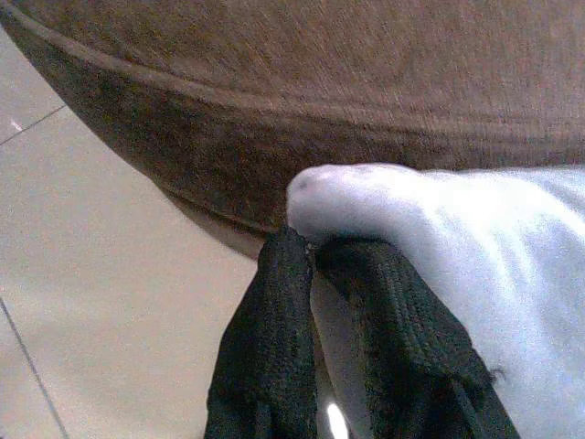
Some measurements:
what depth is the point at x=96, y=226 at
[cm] 51.5
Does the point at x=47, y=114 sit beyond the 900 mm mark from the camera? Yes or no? No
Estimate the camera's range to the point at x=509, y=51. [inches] 4.9
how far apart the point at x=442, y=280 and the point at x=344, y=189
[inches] 1.2
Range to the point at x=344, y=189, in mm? 86
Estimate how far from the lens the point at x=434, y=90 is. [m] 0.121
